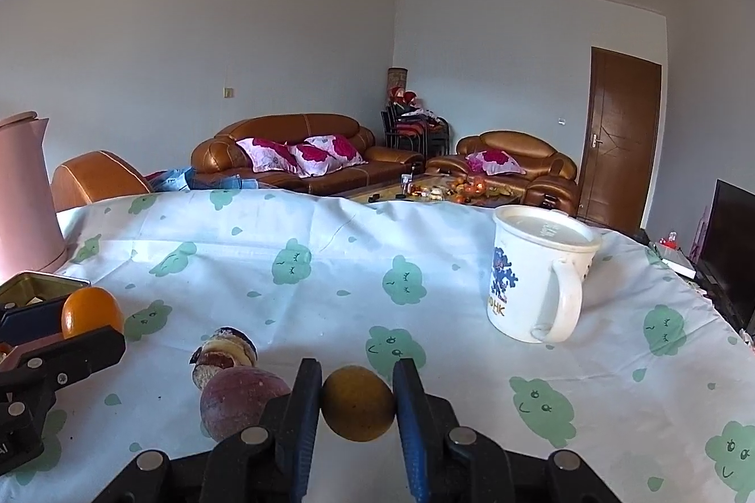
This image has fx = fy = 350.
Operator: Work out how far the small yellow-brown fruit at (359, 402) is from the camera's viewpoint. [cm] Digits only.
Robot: 10.6
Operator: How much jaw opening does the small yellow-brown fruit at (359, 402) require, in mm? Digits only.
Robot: 27
